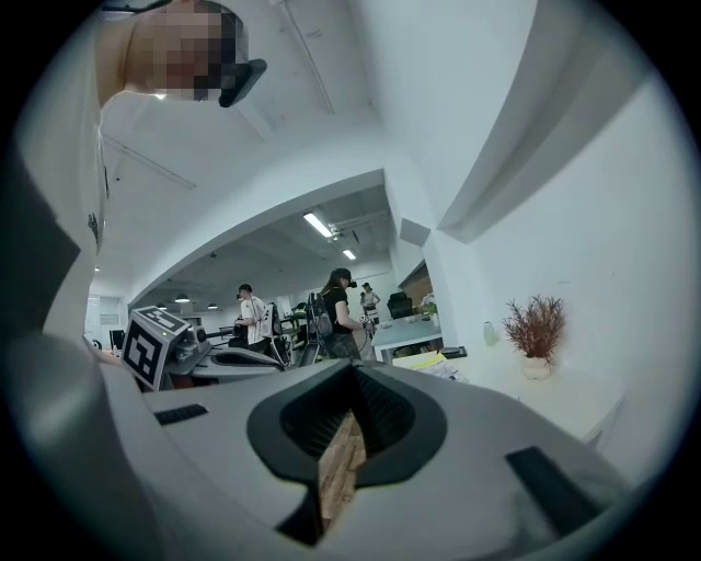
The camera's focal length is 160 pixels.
Tell me the distance from the camera to the spot at pixel (x=229, y=379).
=> 0.13 meters
the depth at the spot at pixel (x=326, y=190)?
=> 1.34 meters
Can you see whether the spot at pixel (x=374, y=127) or the spot at pixel (x=480, y=158) is farther from the camera?
=> the spot at pixel (x=374, y=127)
What depth would a depth sensor at the camera report for the spot at pixel (x=280, y=189)?
=> 1.39 meters
In terms of distance to the camera, which is greater: the spot at pixel (x=317, y=159) or the spot at pixel (x=221, y=148)?
=> the spot at pixel (x=221, y=148)
